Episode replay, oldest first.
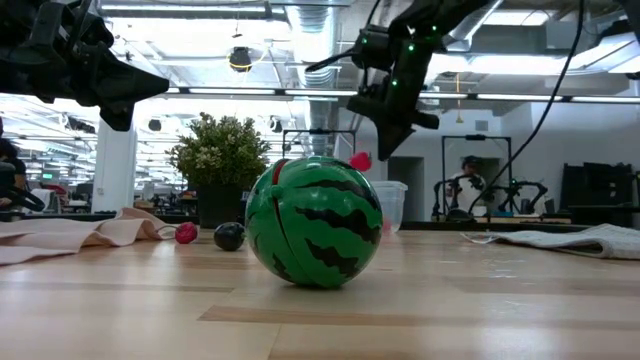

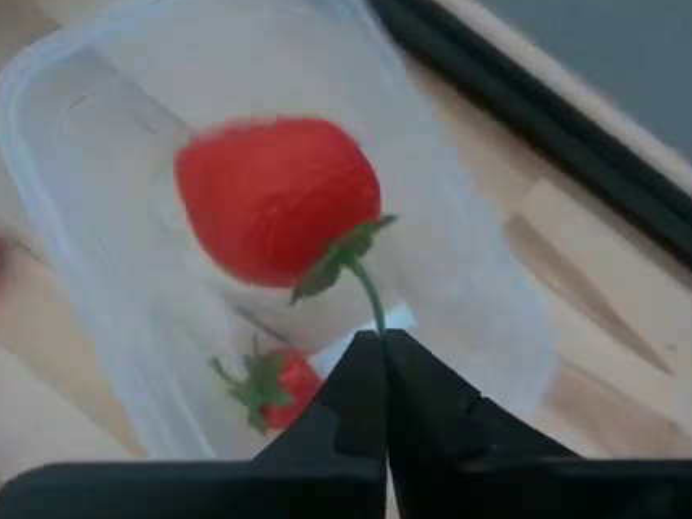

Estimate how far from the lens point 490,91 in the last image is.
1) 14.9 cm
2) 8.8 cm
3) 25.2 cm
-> 3
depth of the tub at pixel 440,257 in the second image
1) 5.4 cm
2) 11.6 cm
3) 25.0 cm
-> 3
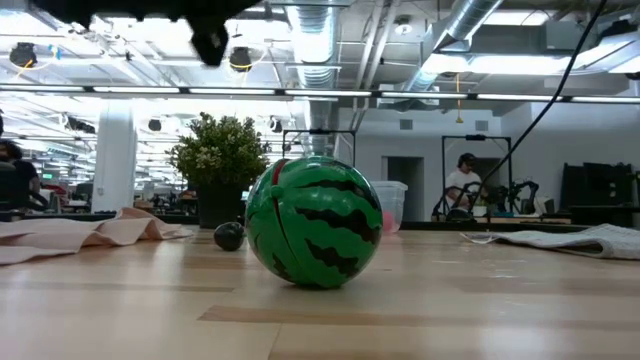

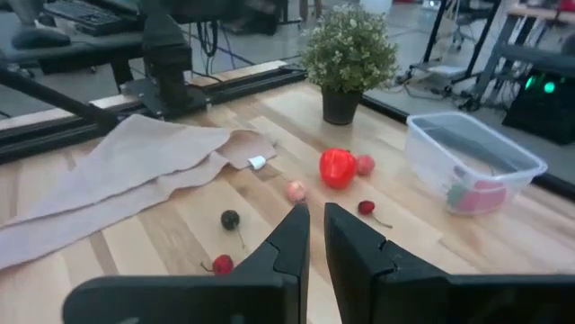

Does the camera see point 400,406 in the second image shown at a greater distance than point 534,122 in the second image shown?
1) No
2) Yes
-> 1
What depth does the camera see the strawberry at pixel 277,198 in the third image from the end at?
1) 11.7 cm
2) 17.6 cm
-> 1
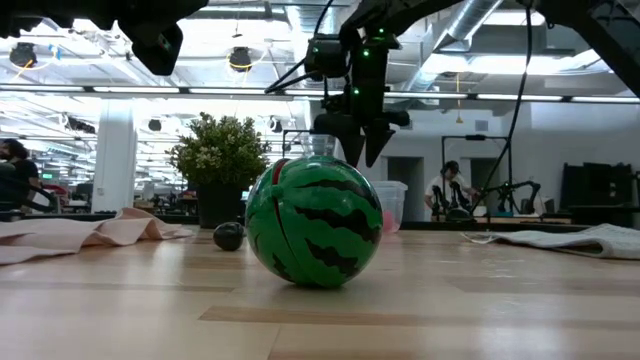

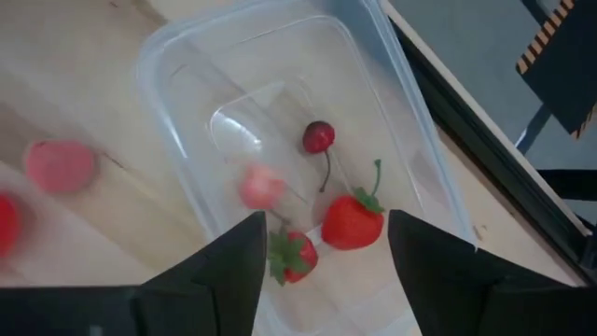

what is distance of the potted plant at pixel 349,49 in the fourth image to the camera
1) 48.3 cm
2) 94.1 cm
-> 1
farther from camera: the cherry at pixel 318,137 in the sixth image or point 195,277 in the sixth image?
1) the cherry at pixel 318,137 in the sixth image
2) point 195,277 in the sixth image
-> 1
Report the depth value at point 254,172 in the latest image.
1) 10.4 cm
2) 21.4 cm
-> 2
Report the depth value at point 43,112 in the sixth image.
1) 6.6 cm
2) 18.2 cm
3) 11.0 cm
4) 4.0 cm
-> 2
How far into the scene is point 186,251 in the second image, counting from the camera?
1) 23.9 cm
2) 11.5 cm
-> 1
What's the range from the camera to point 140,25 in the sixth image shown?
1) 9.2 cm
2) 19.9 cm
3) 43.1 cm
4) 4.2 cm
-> 2
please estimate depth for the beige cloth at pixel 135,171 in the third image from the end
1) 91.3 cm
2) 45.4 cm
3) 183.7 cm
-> 2
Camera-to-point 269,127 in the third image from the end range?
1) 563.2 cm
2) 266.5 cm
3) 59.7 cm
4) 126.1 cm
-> 3
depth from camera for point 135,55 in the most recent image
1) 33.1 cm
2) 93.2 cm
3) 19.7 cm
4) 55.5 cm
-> 3
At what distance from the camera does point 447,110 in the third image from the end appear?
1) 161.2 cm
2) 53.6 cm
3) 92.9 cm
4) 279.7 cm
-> 4
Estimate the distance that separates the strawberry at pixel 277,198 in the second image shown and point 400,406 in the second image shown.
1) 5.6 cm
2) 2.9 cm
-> 1
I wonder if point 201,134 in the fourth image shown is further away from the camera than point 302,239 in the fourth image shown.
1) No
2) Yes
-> 2
